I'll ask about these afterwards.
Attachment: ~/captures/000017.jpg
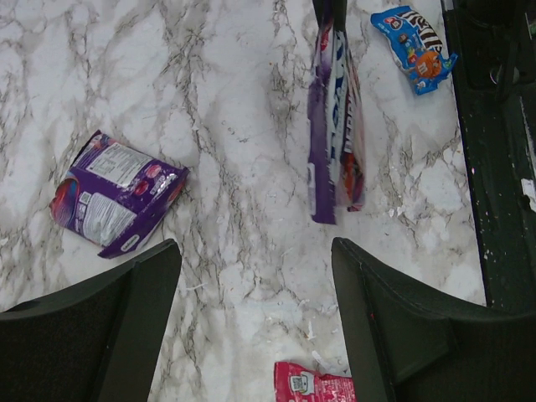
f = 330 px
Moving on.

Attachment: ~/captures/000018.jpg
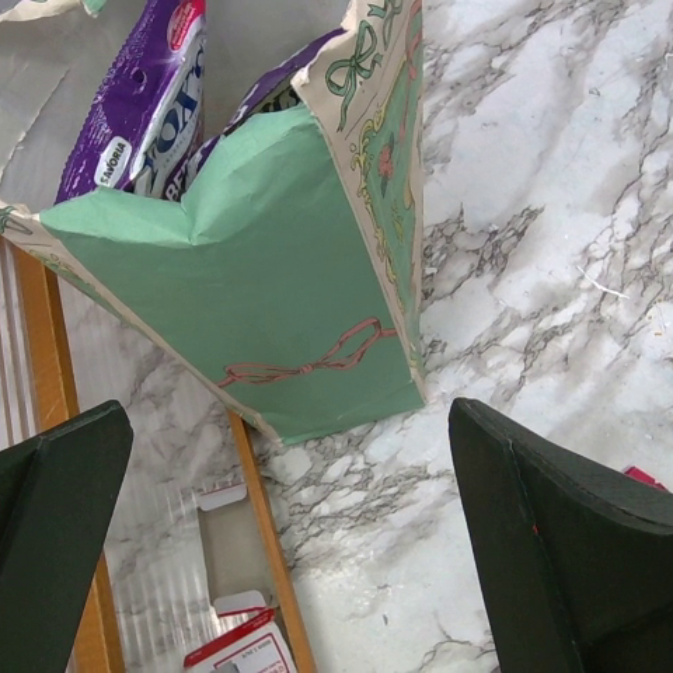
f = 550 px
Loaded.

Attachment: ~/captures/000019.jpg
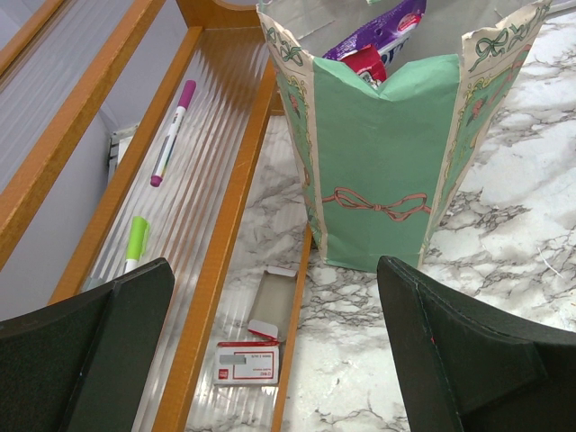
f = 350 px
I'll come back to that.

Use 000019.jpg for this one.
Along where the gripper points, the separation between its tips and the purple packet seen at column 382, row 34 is 238 mm.
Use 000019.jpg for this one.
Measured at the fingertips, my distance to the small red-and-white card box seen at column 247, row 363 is 257 mm.
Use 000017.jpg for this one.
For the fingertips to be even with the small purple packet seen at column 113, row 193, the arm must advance 159 mm.
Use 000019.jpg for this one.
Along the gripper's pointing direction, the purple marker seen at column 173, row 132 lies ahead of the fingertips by 219 mm.
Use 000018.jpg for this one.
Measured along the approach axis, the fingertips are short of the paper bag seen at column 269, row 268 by 71 mm.
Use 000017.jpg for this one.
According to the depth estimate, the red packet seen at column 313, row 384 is 313 mm from the camera.
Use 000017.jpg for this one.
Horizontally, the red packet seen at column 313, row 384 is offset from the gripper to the right.
